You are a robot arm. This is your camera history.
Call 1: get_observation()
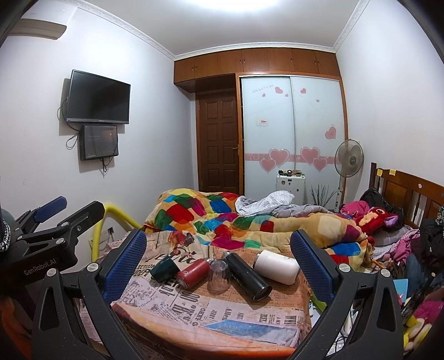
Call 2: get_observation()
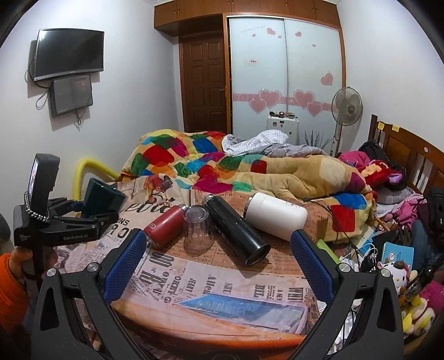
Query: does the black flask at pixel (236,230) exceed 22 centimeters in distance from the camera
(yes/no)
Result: yes
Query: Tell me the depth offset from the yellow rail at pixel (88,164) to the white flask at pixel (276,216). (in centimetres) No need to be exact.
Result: -81 centimeters
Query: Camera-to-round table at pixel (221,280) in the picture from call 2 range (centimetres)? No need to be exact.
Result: 30 centimeters
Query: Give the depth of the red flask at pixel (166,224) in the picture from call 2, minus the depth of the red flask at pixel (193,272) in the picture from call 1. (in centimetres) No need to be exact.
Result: -9 centimeters
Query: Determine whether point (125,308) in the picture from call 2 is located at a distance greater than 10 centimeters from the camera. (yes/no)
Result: yes
